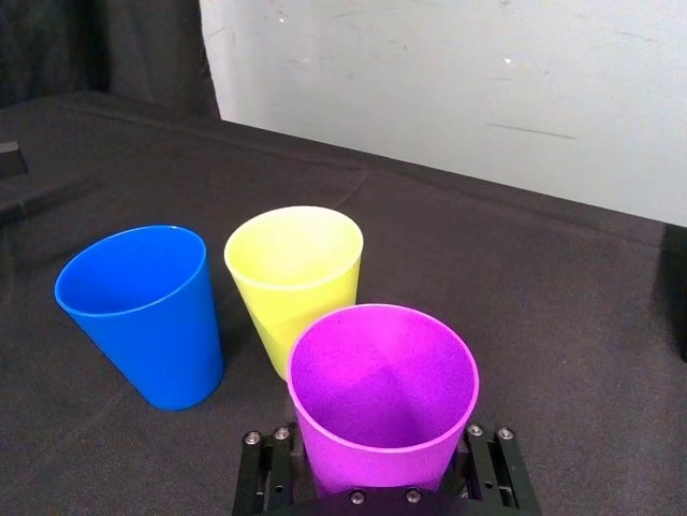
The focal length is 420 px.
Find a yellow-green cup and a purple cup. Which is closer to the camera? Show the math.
Yellow-green cup: pixel (295, 269), depth ≈ 23.4 cm
Purple cup: pixel (380, 386), depth ≈ 17.2 cm
Depths: 17.2 < 23.4
Closer to the camera: purple cup
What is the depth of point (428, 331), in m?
0.16
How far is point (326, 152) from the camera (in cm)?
46.1
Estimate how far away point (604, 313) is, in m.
0.26
